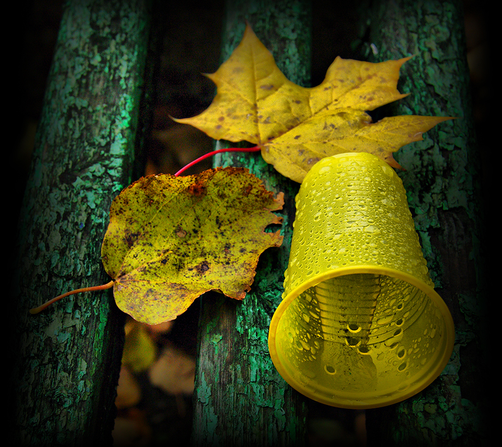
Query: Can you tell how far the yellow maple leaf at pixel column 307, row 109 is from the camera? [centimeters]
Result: approximately 22.5 centimeters
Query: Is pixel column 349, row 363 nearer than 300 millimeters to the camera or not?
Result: yes
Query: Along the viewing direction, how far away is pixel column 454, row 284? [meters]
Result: approximately 0.201 meters
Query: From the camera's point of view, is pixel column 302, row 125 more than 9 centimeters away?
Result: yes
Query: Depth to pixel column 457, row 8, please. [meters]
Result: approximately 0.260 meters
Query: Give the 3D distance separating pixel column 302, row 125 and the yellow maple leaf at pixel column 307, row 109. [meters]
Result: approximately 0.010 meters
